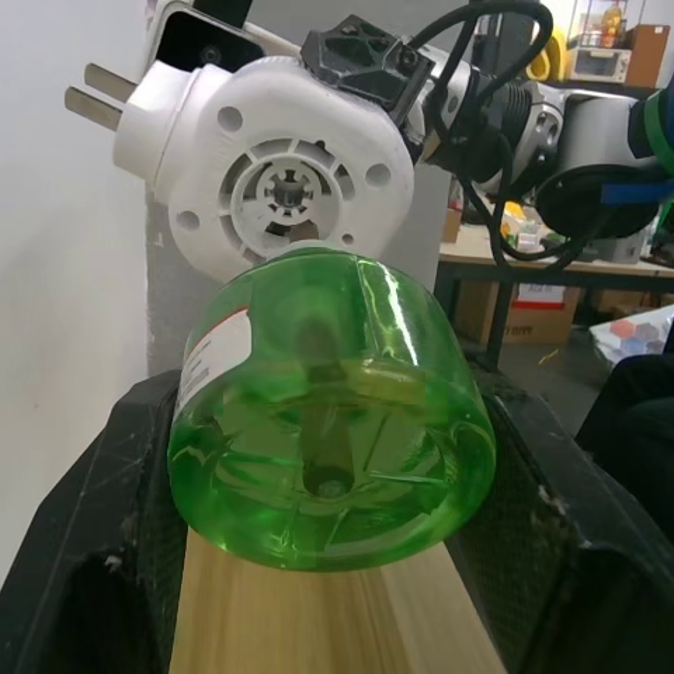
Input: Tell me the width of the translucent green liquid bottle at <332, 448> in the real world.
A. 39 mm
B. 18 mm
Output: A
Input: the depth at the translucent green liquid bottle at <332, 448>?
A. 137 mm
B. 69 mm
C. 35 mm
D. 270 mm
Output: B
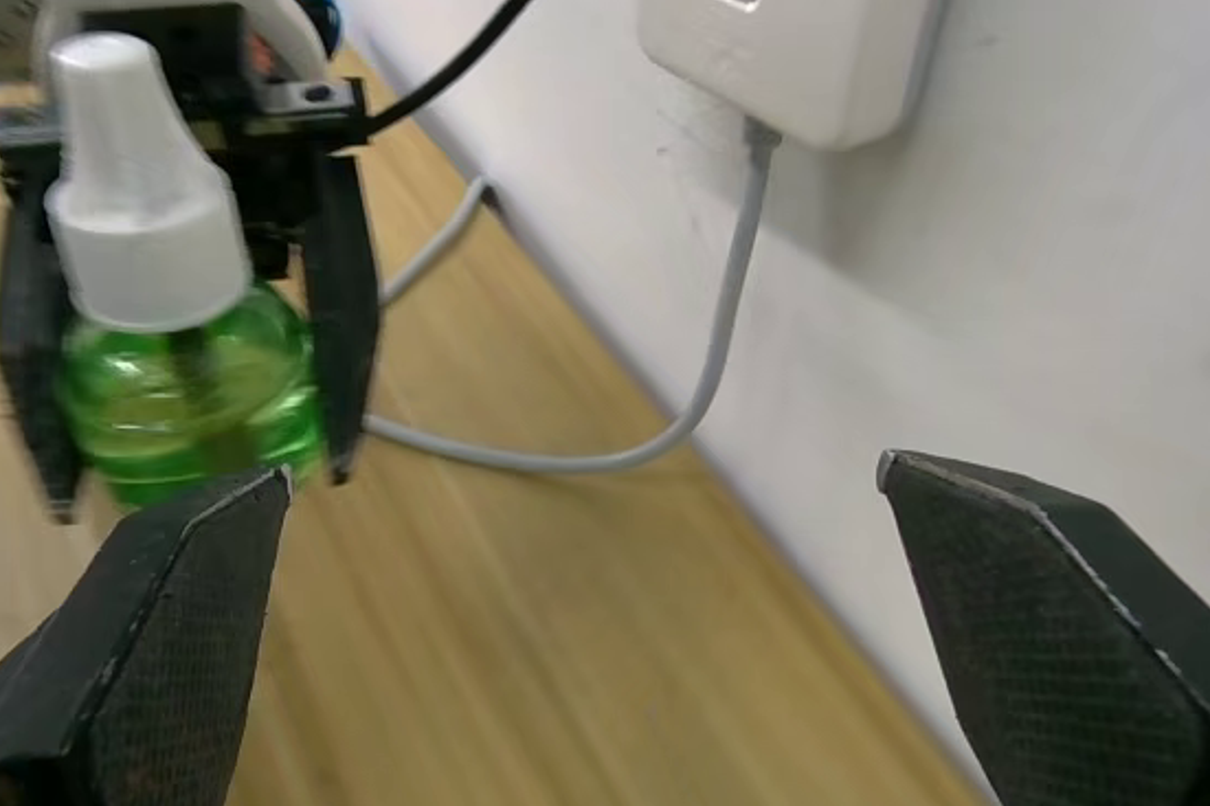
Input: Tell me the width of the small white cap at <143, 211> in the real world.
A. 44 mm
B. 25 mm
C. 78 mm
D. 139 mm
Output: B
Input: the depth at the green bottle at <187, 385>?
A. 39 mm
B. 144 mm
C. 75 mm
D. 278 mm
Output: B
